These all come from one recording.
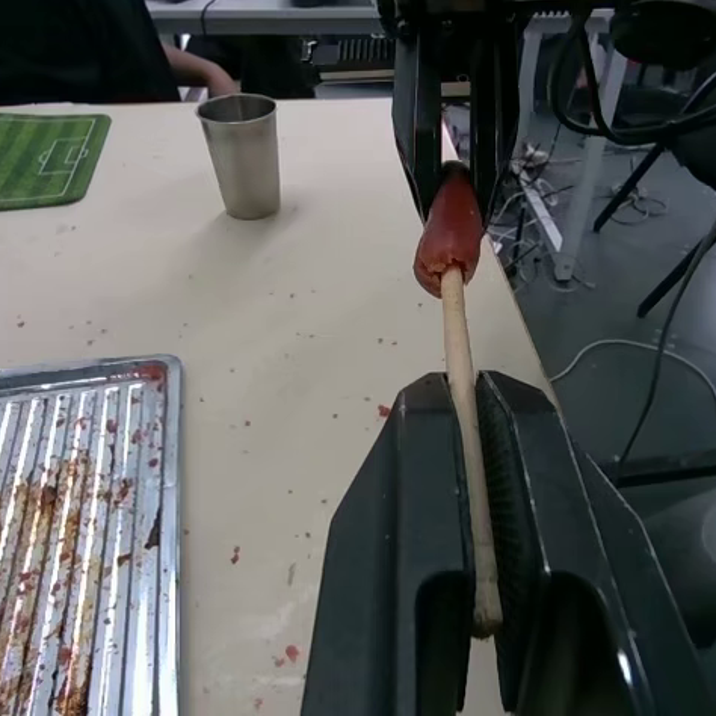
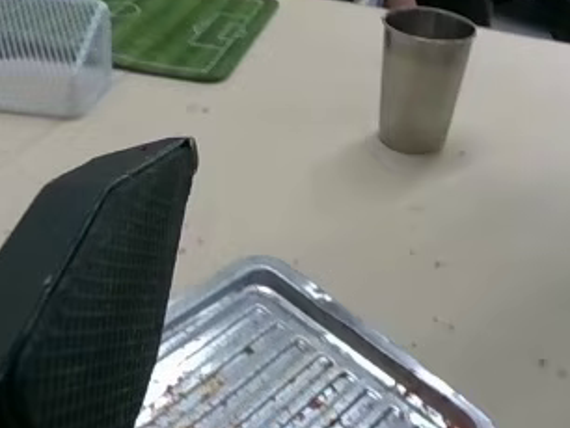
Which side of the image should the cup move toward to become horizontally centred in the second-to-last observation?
right
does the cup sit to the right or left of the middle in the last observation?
right
